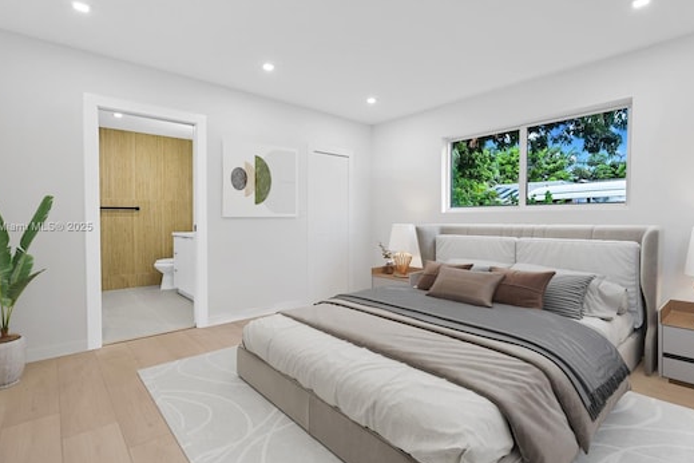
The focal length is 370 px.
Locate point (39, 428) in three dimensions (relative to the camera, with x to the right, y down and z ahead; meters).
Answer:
(-1.75, 1.12, 2.12)

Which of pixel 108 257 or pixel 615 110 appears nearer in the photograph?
pixel 615 110

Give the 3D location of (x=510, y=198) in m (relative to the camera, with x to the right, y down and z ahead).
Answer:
(1.84, -0.37, 4.13)

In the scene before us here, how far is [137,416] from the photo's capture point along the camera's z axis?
224 cm

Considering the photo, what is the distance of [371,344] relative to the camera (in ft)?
6.76

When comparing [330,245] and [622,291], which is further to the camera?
[330,245]

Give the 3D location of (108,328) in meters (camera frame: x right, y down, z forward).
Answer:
(-2.49, 1.01, 3.87)

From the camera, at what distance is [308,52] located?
10.4 ft

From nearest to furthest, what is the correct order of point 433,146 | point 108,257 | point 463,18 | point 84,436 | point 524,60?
1. point 84,436
2. point 463,18
3. point 524,60
4. point 433,146
5. point 108,257

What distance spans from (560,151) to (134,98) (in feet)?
13.9

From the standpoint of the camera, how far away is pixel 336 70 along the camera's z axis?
11.7ft

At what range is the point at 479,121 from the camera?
424 centimetres

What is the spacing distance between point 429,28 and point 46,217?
10.7ft

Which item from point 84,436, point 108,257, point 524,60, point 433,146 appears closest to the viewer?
point 84,436

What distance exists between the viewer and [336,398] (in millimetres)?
1823

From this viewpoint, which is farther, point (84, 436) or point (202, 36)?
point (202, 36)

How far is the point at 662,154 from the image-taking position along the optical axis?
2.99 metres

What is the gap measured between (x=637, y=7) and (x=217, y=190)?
12.7ft

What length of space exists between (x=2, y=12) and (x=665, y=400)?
5.27m

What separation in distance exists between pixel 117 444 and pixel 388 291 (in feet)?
7.08

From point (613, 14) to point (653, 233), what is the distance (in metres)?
1.65

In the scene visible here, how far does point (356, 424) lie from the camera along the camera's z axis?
5.73 ft

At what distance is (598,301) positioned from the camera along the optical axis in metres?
2.79
